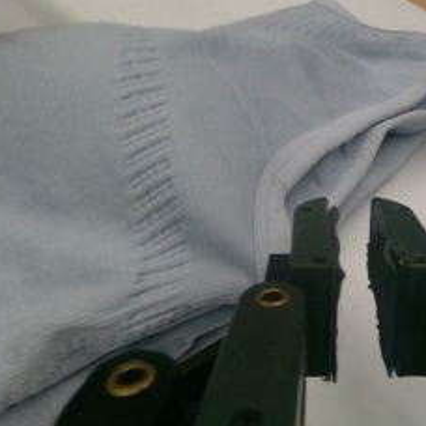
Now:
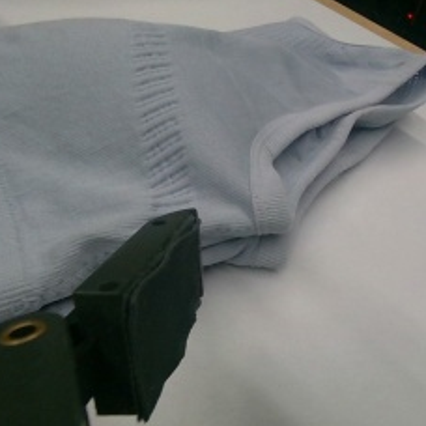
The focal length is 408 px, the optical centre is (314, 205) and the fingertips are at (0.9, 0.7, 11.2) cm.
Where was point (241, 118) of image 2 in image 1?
[247, 148]
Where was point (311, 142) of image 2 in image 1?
[333, 162]
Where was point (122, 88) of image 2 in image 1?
[105, 123]
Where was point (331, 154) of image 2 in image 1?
[356, 178]
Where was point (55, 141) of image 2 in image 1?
[30, 188]
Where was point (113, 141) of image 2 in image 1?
[95, 188]
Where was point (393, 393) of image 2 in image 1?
out of view
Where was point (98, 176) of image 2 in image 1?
[78, 232]
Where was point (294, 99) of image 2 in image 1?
[314, 110]
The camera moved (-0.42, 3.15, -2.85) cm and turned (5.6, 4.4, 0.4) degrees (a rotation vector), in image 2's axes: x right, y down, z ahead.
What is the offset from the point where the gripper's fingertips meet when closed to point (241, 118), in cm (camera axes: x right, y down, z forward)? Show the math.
In image 1: (247, 148)
Lens distortion: small
Without the rotation = (247, 148) rotated by (-5.6, -4.4, -0.4) degrees = (215, 188)
Shift in y = 188 - 118 = 70 px
Pixels from centre = 188 - 205 = -17 px
Depth = (focal length × move down - pixels from centre × move ahead) / shift = (408 × 3.15 - (-17) × (-2.85)) / 70 = (1285.2 - 48.45) / 70 = 1236.75 / 70 = 17.7 cm
Right of the camera = (x - centre x) × depth / focal length = (241 - 314) × 17.7 / 408 = -3.2 cm
Down from the camera = (y - centre y) × depth / focal length = (118 - 205) × 17.7 / 408 = -3.8 cm
Offset = (right, down, depth) - fingertips = (-3.2, -3.8, 17.7) - (0.9, 0.7, 11.2) = (-4.1, -4.5, 6.5) cm
If I closed now, would that point be between the fingertips? no
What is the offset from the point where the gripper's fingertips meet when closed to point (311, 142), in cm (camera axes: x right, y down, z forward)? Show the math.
In image 1: (333, 162)
Lens distortion: small
Without the rotation = (333, 162) rotated by (-5.6, -4.4, -0.4) degrees = (301, 202)
Shift in y = 202 - 142 = 60 px
Pixels from centre = 202 - 205 = -3 px
Depth = (focal length × move down - pixels from centre × move ahead) / shift = (408 × 3.15 - (-3) × (-2.85)) / 60 = (1285.2 - 8.55) / 60 = 1276.65 / 60 = 21.3 cm
Right of the camera = (x - centre x) × depth / focal length = (311 - 314) × 21.3 / 408 = -0.2 cm
Down from the camera = (y - centre y) × depth / focal length = (142 - 205) × 21.3 / 408 = -3.3 cm
Offset = (right, down, depth) - fingertips = (-0.2, -3.3, 21.3) - (0.9, 0.7, 11.2) = (-1.1, -4.0, 10.1) cm
If I closed now, would that point be between the fingertips? no
